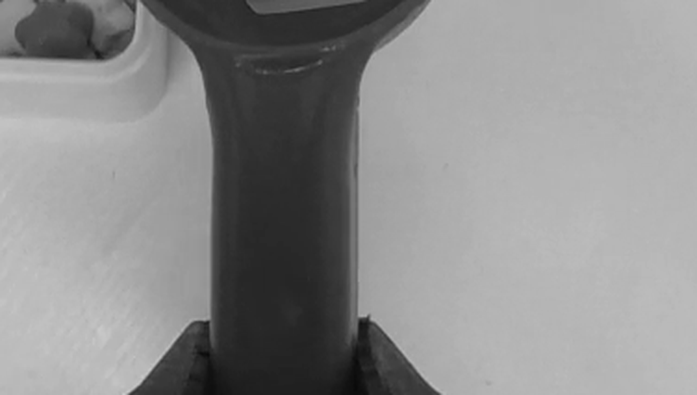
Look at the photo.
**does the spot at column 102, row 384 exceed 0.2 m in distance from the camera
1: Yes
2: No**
1

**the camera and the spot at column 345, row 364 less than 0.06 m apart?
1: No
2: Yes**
1

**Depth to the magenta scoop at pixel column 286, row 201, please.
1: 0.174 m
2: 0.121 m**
2

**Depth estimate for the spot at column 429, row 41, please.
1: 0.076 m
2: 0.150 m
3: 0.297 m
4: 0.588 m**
3

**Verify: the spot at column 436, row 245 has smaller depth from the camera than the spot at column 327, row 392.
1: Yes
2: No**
2

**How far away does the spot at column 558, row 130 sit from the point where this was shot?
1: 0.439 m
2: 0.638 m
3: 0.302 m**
3

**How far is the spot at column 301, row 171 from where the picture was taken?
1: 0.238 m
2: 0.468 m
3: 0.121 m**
3

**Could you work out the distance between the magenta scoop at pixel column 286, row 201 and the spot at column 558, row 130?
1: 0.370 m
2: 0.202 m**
2

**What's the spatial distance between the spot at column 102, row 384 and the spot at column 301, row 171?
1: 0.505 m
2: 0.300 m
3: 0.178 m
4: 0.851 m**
3

